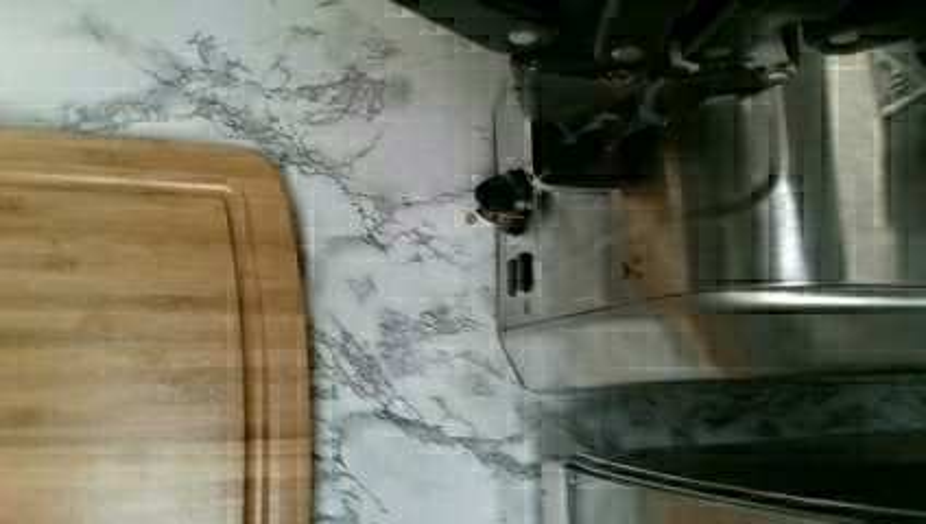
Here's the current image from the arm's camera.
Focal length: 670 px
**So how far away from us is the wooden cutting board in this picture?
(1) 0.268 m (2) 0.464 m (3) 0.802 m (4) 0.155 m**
1

